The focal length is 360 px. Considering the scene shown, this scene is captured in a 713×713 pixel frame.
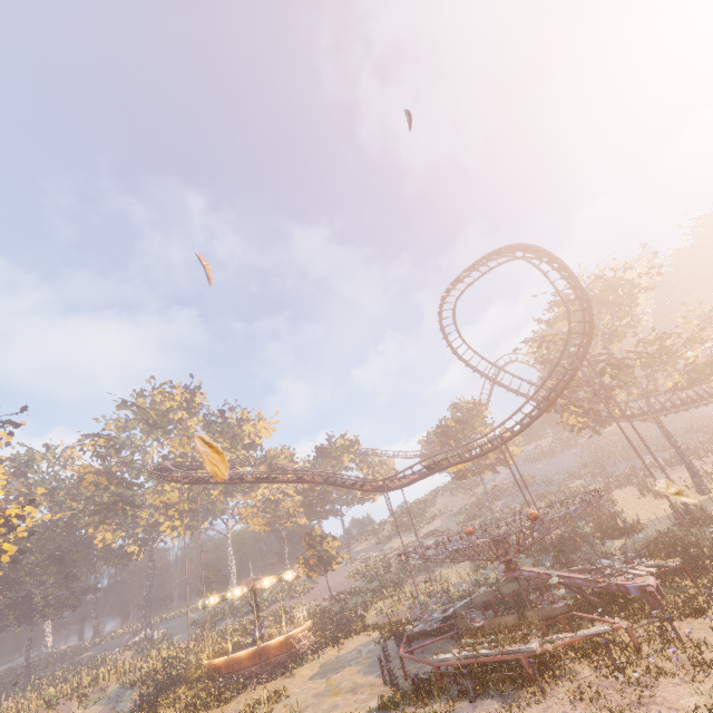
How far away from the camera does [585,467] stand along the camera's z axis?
4994cm

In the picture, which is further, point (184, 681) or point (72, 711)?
point (72, 711)

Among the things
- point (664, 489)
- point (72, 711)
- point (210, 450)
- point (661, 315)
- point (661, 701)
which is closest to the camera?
point (210, 450)

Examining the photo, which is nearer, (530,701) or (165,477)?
(530,701)

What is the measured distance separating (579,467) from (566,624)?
4347cm

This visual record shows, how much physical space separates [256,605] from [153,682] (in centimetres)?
1047

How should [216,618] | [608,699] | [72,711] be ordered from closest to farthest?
[608,699] < [72,711] < [216,618]

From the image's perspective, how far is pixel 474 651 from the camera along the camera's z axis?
1171 centimetres

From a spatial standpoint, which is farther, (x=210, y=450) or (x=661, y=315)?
(x=661, y=315)

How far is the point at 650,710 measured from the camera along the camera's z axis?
749cm

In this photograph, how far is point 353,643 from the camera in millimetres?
23109

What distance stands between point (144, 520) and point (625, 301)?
71553 mm

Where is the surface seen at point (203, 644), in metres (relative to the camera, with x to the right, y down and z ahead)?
(-14.53, 27.31, 33.81)

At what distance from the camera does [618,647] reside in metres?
10.3

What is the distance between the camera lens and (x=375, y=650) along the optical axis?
19844 mm

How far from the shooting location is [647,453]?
46.2 metres

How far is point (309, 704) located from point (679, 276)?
95671 mm

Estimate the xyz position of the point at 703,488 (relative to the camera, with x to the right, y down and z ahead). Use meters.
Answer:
(26.83, 10.21, 27.56)

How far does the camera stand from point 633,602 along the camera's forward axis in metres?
13.3

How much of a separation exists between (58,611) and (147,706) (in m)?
40.2

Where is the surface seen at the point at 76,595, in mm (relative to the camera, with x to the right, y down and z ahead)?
(-38192, 32573, 48594)

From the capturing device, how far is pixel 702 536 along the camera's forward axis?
1756 centimetres

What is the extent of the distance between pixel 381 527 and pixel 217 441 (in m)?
35.6
